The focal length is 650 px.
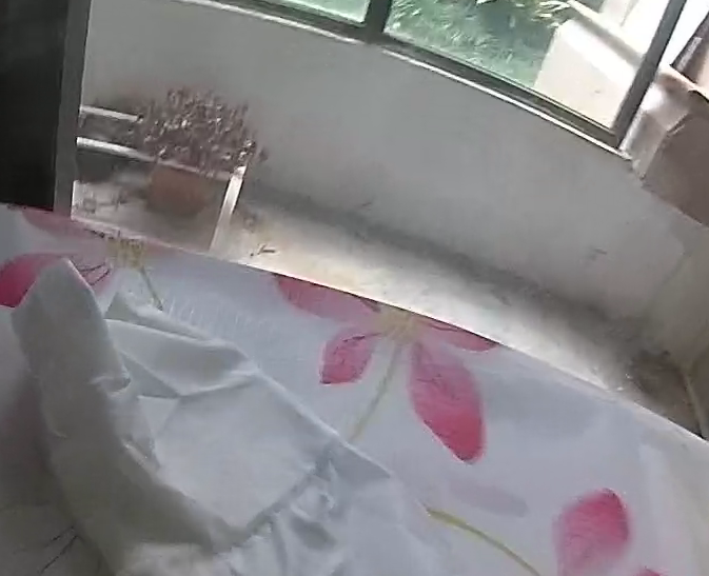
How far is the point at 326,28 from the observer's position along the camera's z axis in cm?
155.3

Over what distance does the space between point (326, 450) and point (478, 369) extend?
8.7 cm

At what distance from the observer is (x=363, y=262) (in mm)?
1708

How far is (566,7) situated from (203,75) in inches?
39.03

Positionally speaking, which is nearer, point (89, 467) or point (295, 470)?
point (89, 467)

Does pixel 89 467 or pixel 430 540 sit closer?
pixel 89 467

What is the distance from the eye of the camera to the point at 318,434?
20.4cm

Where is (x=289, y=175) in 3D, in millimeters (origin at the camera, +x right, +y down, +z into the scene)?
(-165, -305, 1734)

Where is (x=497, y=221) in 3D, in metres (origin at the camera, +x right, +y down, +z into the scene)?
(0.410, -0.197, 1.810)

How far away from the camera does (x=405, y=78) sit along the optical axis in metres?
1.603

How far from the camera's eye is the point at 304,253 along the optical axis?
5.384 feet

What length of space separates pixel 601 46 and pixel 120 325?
180.0cm

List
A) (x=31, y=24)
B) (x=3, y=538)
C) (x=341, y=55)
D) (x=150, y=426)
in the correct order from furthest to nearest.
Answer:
(x=341, y=55) > (x=31, y=24) > (x=150, y=426) > (x=3, y=538)

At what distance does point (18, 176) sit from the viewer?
0.331 meters

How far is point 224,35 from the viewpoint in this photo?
1531 millimetres

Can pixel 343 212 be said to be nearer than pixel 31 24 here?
No

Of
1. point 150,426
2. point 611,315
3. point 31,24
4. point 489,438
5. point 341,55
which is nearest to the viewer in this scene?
point 150,426

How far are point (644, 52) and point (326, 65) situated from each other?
90.9cm

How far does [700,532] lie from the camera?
0.762 feet

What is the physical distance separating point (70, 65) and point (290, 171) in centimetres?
141.4

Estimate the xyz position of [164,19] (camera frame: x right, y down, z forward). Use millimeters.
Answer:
(-426, -699, 1499)

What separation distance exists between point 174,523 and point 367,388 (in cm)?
9.6

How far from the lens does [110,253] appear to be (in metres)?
0.247
